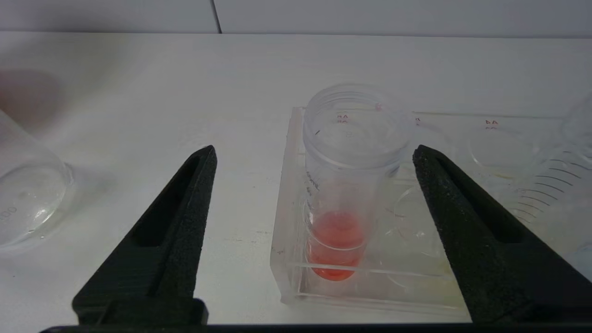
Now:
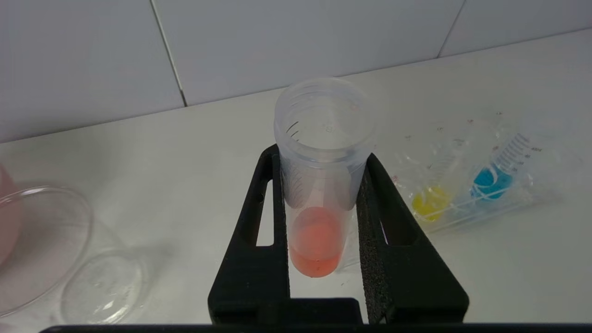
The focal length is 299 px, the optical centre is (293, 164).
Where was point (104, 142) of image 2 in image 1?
[118, 51]
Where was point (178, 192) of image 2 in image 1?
[156, 122]
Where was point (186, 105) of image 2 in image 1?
[219, 32]
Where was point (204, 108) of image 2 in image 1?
[236, 40]
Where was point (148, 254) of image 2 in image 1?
[85, 180]
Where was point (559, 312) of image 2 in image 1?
out of view
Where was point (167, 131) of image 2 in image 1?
[183, 55]
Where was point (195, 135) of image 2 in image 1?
[210, 66]
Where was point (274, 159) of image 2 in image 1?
on the gripper
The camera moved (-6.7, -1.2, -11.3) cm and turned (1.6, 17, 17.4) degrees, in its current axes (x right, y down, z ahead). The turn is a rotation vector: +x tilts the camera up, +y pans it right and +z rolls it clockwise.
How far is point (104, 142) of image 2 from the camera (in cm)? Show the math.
Match in image 1: (118, 51)
Lens distortion: small
Without the rotation = (118, 51) rotated by (-1.6, -17, -17.4) degrees = (-64, 118)
Shift in x = -64 - 104 = -168 px
Pixels from centre = -64 - 293 = -357 px
Depth = (focal length * move right - pixels from centre * move ahead) / shift = (299 * (-6.7) - (-357) * (-11.3)) / (-168) = (-2003.3 - 4034.1) / (-168) = -6037.4 / (-168) = 35.9 cm
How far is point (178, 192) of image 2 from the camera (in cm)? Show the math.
Match in image 1: (156, 122)
Lens distortion: small
Without the rotation = (156, 122) rotated by (-1.6, -17, -17.4) degrees = (22, 190)
Shift in x = 22 - 178 = -156 px
Pixels from centre = 22 - 293 = -271 px
Depth = (focal length * move right - pixels from centre * move ahead) / shift = (299 * (-6.7) - (-271) * (-11.3)) / (-156) = (-2003.3 - 3062.3) / (-156) = -5065.6 / (-156) = 32.5 cm
